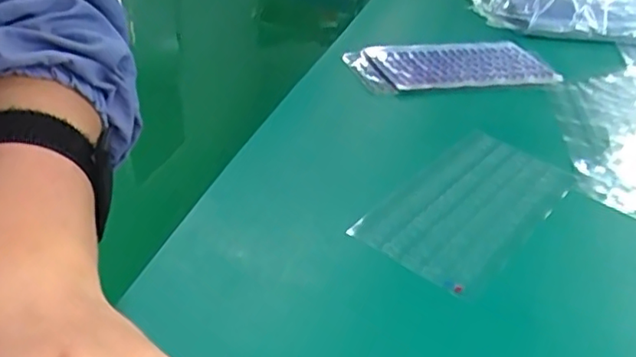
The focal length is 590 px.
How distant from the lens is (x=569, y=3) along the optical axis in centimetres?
52.6

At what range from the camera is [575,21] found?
20.56 inches

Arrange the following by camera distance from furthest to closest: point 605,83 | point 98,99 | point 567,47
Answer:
point 567,47, point 605,83, point 98,99

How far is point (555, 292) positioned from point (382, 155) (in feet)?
0.422

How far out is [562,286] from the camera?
262 millimetres

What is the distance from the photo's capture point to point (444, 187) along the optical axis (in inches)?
12.42

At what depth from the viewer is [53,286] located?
0.174 meters

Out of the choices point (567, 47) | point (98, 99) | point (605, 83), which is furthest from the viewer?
point (567, 47)

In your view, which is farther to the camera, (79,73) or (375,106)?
(375,106)

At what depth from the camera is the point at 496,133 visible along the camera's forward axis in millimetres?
361

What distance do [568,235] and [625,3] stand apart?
13.71 inches

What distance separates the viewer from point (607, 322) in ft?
0.817

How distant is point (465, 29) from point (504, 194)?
26.8cm

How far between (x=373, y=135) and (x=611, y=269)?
150 mm

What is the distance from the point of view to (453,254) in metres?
0.272

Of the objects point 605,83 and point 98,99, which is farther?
point 605,83

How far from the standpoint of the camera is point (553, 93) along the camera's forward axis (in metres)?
0.413

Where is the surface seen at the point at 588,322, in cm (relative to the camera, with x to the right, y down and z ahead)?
(11.3, 6.0, 24.9)

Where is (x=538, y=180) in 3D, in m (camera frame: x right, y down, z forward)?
(0.120, 0.001, 0.324)

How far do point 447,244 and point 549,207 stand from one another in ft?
0.215

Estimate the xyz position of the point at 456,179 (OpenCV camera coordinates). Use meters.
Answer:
(0.074, 0.001, 0.319)

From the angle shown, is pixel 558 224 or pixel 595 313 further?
pixel 558 224

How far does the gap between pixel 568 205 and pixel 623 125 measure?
123mm
